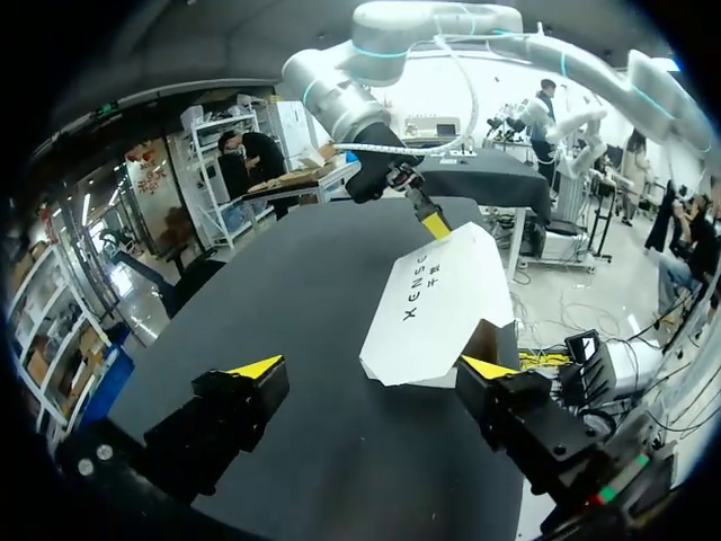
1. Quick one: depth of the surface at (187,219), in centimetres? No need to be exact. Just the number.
251
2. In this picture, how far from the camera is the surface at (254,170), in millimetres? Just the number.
2816
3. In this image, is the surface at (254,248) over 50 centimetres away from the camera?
Yes.
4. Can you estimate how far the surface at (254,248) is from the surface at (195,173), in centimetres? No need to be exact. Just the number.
285
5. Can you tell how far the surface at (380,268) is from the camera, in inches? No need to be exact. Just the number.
18
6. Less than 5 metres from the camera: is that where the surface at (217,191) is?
Yes.
